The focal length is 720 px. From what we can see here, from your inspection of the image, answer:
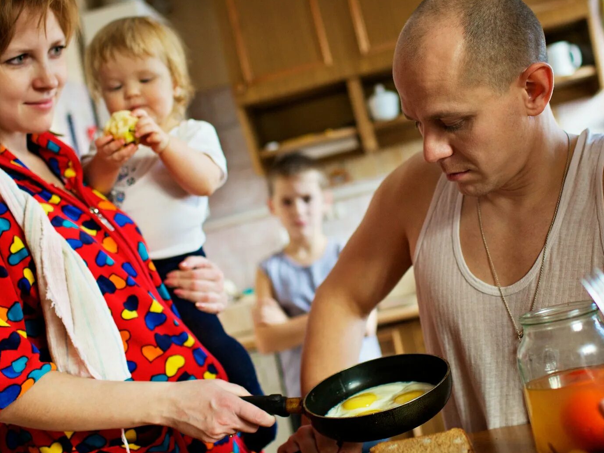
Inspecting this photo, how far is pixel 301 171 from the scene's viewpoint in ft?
9.74

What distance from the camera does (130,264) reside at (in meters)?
1.36

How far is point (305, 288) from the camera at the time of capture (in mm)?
2919

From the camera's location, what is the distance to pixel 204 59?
4396 mm

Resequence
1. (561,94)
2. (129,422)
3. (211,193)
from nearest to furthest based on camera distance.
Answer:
(129,422), (211,193), (561,94)

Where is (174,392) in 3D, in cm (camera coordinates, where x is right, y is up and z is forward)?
(-20, -26, 114)

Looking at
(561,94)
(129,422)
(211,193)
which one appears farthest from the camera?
(561,94)

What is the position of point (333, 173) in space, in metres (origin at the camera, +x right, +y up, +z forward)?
(0.18, 0.31, 4.15)

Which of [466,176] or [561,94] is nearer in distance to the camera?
[466,176]

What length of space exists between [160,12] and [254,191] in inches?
49.8

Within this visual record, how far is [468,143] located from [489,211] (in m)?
0.20

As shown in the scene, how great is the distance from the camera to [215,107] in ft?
14.3

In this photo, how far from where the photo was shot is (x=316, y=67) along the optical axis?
3842 millimetres

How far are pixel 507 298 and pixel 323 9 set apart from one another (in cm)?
293

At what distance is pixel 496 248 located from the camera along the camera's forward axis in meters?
1.27

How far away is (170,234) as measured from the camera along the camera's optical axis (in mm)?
1735

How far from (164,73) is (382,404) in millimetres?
1210

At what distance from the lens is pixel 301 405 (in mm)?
1050

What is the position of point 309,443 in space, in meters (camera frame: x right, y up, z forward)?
(0.01, -0.34, 1.13)

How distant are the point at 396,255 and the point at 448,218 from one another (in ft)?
0.52

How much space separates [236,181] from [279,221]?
14.6 inches

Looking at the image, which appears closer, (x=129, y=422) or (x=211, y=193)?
(x=129, y=422)

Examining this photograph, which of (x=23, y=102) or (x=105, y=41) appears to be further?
(x=105, y=41)
